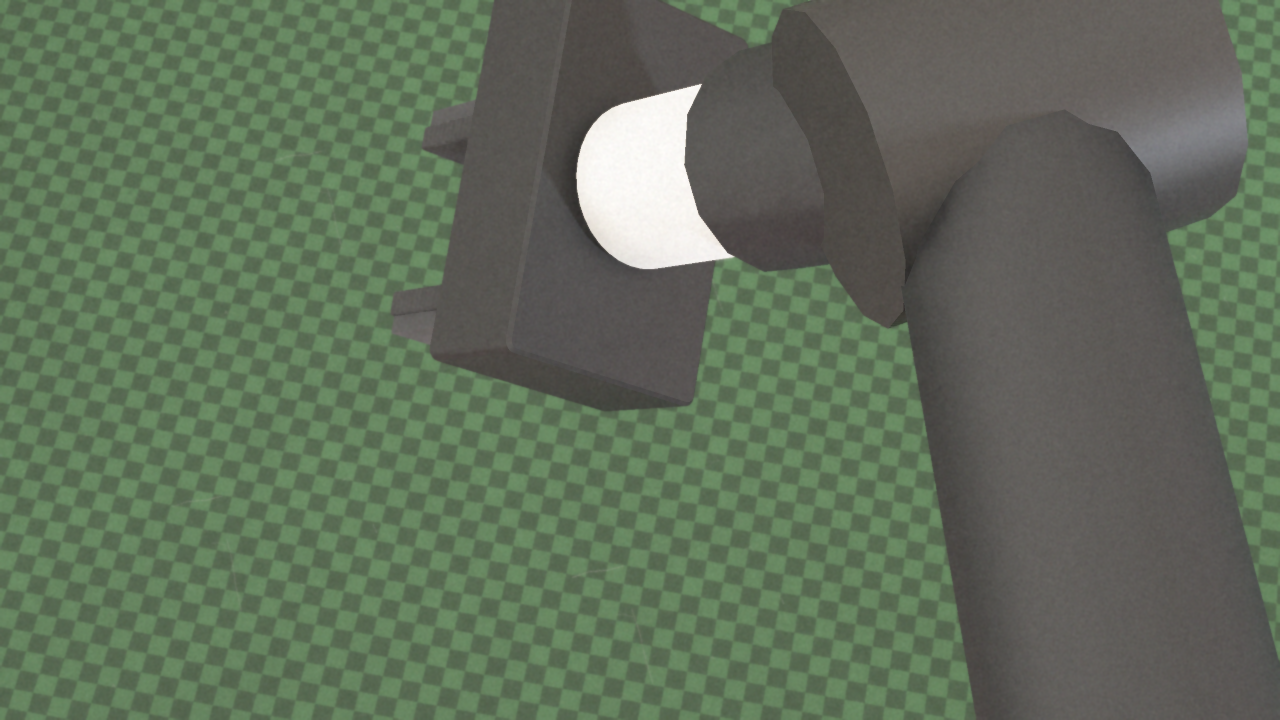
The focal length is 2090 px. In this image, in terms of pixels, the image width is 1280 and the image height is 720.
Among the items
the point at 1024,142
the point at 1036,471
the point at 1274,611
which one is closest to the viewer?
the point at 1036,471

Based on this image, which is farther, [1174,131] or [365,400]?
[365,400]

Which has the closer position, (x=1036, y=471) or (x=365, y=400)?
(x=1036, y=471)

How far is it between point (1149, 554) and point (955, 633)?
133.8 cm

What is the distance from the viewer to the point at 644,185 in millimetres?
488

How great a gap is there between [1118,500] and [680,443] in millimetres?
1381

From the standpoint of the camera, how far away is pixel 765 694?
163.7cm

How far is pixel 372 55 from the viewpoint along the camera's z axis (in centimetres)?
189.3

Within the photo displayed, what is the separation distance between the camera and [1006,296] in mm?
377

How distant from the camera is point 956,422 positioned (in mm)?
375

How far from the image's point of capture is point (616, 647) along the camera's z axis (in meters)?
1.653

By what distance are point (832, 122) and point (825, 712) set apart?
1.263 m

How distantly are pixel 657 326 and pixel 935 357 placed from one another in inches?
5.83

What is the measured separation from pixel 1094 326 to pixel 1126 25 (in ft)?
0.217

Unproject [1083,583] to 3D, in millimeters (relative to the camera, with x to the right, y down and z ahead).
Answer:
(73, 37, 343)

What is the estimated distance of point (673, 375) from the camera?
1.728 feet

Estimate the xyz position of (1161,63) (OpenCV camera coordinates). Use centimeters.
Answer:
(10.0, -5.7, 40.0)

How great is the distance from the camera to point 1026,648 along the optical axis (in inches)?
13.57

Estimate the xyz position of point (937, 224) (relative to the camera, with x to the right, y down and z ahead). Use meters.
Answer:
(0.056, -0.026, 0.395)

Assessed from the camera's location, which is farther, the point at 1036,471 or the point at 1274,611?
the point at 1274,611

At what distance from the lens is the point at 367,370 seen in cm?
175.7

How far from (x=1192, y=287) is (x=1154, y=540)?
150.1cm

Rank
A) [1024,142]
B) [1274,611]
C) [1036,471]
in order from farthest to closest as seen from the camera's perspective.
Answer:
[1274,611]
[1024,142]
[1036,471]
